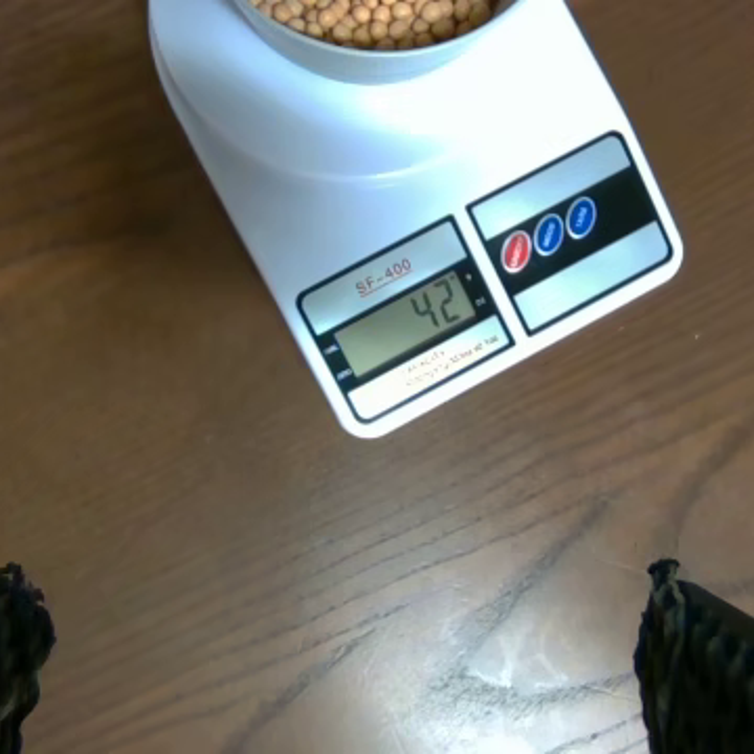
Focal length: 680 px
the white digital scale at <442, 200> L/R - Right.
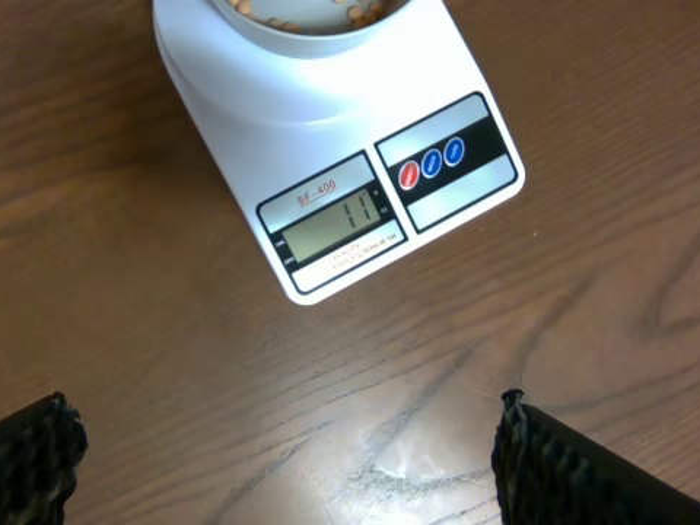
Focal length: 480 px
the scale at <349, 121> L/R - Right.
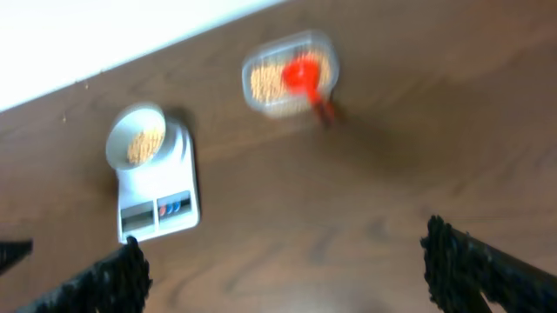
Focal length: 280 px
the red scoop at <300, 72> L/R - Right.
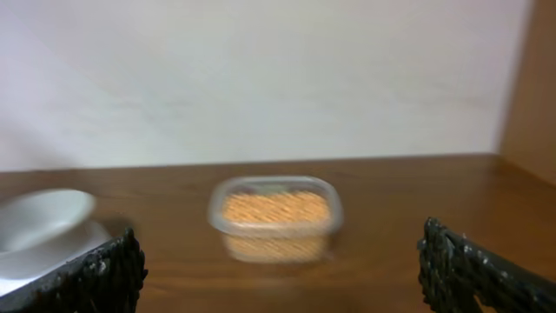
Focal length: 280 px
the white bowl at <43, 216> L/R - Left.
